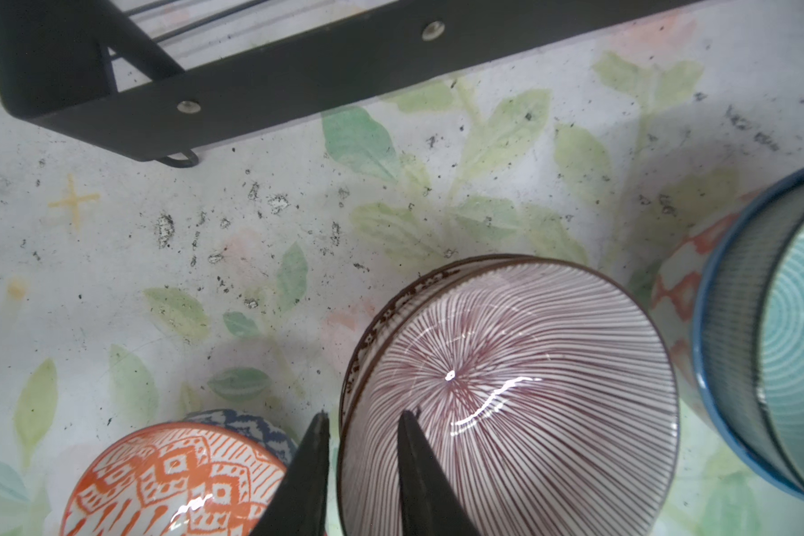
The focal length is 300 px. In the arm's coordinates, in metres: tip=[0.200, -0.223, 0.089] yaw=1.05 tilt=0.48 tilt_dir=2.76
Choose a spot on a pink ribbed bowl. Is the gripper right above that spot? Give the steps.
Pink ribbed bowl: pixel (527, 381)
Where the gripper would land: (365, 405)
Error right in the picture ≈ 0.064 m
Error up in the picture ≈ 0.005 m
Picture right, in the arm's axes = (cos(yaw), sin(yaw)) = (cos(1.05), sin(1.05)) = (0.498, 0.867)
Picture up, in the arm's axes = (-sin(yaw), cos(yaw)) = (-0.867, 0.498)
Move = error right × picture right + error up × picture up = 0.064 × (0.498, 0.867) + 0.005 × (-0.867, 0.498) = (0.028, 0.058) m
Target = tip + move = (0.200, -0.223) + (0.028, 0.058) = (0.228, -0.165) m
Length of the move = √(0.028² + 0.058²) = 0.064 m
Lined up (within 0.02 m)? 0.064 ≥ 0.02, so no
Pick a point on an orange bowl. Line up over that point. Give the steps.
Orange bowl: pixel (168, 485)
Where the gripper would land: (365, 405)
Error right in the picture ≈ -0.109 m
Error up in the picture ≈ -0.063 m
Picture right, in the arm's axes = (cos(yaw), sin(yaw)) = (cos(1.05), sin(1.05)) = (0.498, 0.867)
Picture up, in the arm's axes = (-sin(yaw), cos(yaw)) = (-0.867, 0.498)
Move = error right × picture right + error up × picture up = -0.109 × (0.498, 0.867) + (-0.063) × (-0.867, 0.498) = (0.000, -0.126) m
Target = tip + move = (0.200, -0.223) + (0.000, -0.126) = (0.200, -0.349) m
Length of the move = √(0.000² + (-0.126)²) = 0.126 m
Already lined up (within 0.02 m)? 0.126 ≥ 0.02, so no
